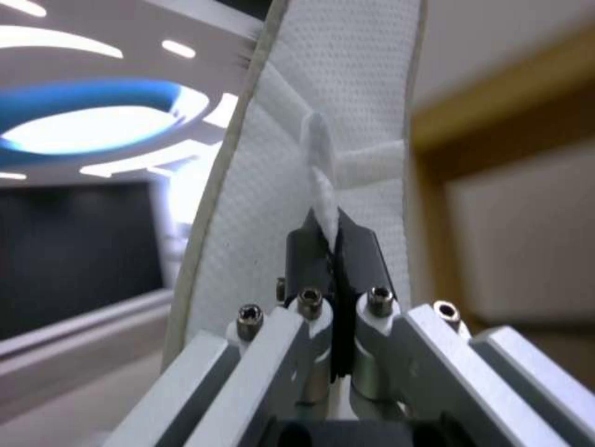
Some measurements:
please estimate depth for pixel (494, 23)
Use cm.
approx. 127.3 cm
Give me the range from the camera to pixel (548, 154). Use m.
approx. 1.046 m
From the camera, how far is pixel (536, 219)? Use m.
approx. 1.250 m
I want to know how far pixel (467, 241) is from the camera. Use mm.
approx. 1430 mm
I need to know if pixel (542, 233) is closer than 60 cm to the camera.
no
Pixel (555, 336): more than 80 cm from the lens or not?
yes
